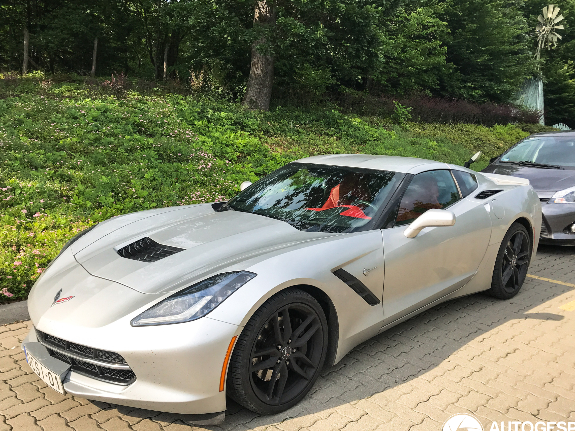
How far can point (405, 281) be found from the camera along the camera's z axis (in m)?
3.25

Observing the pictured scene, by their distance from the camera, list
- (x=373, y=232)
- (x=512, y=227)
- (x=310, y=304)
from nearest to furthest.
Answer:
(x=310, y=304) → (x=373, y=232) → (x=512, y=227)

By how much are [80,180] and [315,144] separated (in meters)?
6.32

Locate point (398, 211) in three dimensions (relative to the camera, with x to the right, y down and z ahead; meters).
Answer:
(0.82, -0.03, 3.37)

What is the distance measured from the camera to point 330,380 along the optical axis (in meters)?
3.02

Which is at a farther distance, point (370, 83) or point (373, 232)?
point (370, 83)

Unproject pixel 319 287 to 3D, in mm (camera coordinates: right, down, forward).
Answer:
(188, 429, 2691)

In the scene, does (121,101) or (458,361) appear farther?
(121,101)

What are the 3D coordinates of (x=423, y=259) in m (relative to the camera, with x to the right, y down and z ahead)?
(1.00, 0.32, 3.37)

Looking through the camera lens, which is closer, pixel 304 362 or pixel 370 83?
pixel 304 362

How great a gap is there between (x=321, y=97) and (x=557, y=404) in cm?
1372

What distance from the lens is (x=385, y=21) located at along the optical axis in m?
12.7

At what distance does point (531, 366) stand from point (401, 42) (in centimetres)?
1831

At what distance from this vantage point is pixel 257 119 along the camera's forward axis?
37.7 ft

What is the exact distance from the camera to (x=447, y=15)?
2273 cm

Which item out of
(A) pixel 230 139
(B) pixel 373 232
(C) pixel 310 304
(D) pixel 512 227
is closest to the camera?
(C) pixel 310 304

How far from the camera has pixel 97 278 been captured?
2.67 metres

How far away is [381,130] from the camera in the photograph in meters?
14.4

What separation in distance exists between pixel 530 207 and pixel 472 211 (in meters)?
1.13

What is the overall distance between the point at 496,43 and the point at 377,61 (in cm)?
1506

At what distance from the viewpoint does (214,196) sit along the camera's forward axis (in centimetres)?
688

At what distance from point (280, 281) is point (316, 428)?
33.2 inches

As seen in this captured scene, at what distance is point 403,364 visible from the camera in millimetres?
3274
